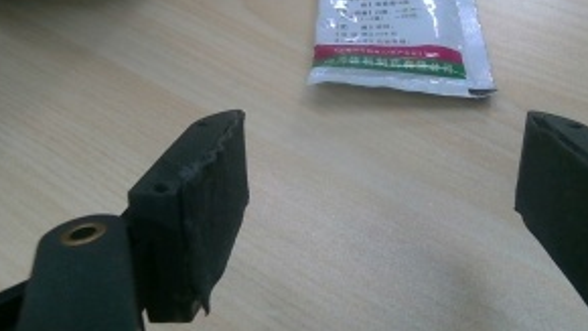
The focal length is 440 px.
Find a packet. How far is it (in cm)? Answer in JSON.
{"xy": [398, 25], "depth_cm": 18.0}
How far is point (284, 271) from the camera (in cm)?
13.2
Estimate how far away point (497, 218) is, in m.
0.139
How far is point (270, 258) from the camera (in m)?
0.135
